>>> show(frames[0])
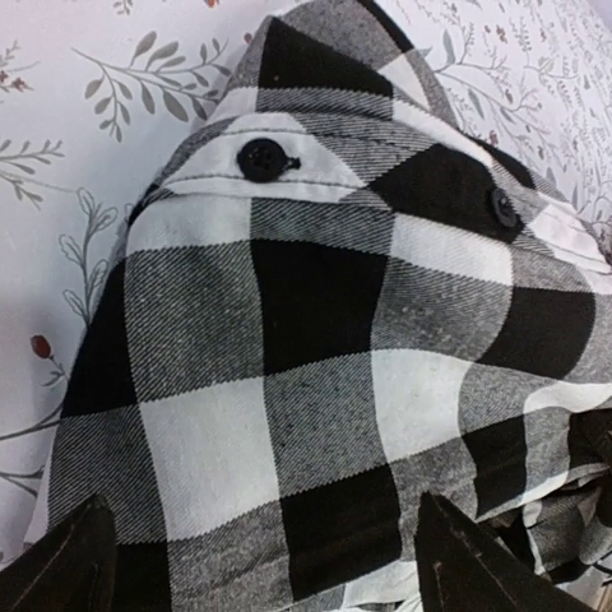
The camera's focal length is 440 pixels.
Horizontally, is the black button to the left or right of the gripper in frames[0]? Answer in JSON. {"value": "right"}
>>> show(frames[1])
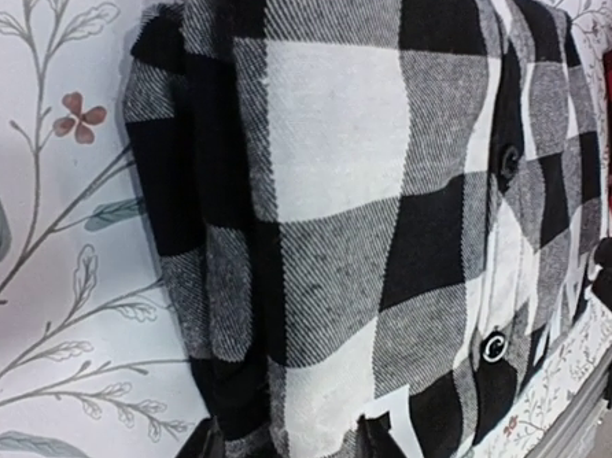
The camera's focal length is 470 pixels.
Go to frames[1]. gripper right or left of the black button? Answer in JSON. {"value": "left"}
